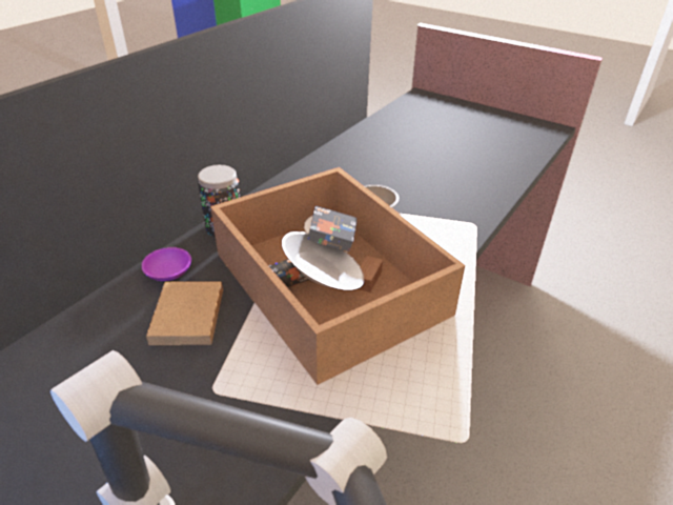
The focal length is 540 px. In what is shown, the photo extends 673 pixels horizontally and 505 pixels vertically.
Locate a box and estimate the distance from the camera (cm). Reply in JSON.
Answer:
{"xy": [185, 314], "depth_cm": 95.8}

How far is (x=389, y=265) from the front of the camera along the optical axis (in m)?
1.103

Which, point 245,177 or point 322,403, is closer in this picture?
point 322,403

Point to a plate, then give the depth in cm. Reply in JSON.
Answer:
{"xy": [323, 262], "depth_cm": 102.3}

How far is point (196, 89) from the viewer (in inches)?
52.25

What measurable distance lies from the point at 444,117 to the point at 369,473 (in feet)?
4.568

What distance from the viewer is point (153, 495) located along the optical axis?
61.3cm

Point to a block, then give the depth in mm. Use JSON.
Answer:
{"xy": [370, 273], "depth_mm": 1036}

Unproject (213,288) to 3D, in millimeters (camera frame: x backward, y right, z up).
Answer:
(-1012, -230, -68)

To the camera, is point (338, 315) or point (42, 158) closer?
point (338, 315)

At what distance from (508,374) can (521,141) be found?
72.1 centimetres

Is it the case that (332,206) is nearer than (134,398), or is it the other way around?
(134,398)

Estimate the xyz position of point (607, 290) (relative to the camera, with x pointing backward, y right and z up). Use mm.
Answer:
(-2021, 1016, -144)

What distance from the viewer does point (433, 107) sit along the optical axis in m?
1.747

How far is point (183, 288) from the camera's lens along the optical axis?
1.011 metres

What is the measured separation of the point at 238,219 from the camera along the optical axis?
3.589ft

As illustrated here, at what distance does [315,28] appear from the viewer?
1632 millimetres

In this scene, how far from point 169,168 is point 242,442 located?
100.4 centimetres

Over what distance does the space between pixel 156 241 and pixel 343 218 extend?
1.924 ft

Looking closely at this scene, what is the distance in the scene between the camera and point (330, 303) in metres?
1.013
